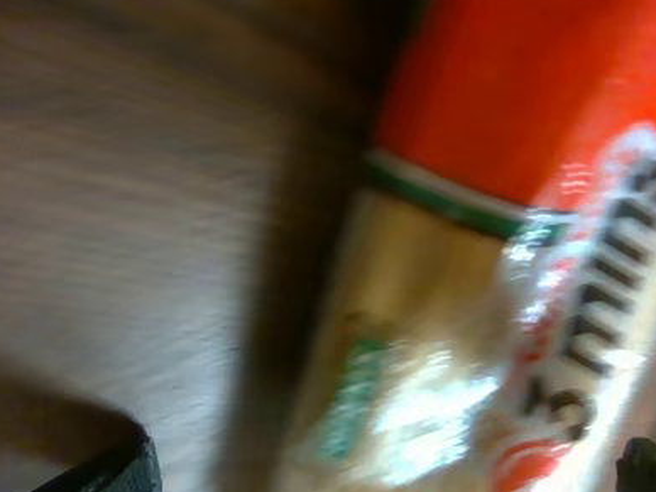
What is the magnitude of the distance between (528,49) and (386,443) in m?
0.066

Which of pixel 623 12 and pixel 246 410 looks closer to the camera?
pixel 623 12

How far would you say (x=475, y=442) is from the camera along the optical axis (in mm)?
96

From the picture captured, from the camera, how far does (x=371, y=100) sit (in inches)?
3.99

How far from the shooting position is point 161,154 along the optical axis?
86 millimetres

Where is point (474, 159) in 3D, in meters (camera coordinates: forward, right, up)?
(0.080, 0.022, 0.013)

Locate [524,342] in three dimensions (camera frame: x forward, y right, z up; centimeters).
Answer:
(9.0, 3.4, -1.6)

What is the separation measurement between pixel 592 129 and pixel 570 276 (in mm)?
24

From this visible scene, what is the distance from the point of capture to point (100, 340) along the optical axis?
0.090m

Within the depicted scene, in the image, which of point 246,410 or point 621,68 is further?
point 246,410

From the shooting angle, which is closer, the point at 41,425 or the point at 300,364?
the point at 41,425

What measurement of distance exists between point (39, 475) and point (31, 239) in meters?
0.040

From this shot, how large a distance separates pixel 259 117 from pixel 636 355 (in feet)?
0.262

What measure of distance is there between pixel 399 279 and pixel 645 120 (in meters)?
0.045

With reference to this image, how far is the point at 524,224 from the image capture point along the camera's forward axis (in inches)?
3.22

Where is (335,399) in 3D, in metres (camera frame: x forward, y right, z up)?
(0.091, 0.001, -0.026)

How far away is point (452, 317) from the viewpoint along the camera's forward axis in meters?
0.086

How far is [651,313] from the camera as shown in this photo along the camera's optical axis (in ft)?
0.305

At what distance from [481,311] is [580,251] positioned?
1.9 cm

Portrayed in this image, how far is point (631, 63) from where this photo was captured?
0.076m

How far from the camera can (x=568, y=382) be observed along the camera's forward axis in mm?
93
